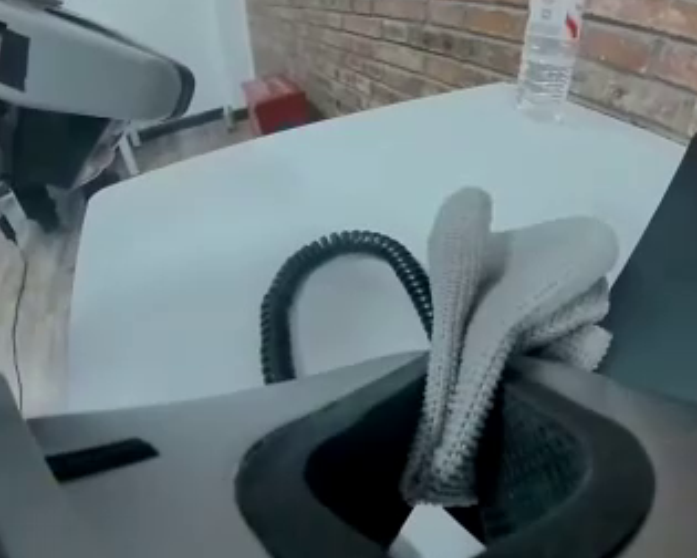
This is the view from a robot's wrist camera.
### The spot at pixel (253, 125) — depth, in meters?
1.300 meters

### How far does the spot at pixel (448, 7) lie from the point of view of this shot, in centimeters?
49.2 centimeters

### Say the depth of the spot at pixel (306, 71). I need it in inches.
51.2 inches

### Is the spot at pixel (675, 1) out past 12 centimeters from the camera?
Yep

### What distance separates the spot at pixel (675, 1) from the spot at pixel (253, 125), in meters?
1.402 meters

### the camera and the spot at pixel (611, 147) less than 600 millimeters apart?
Yep

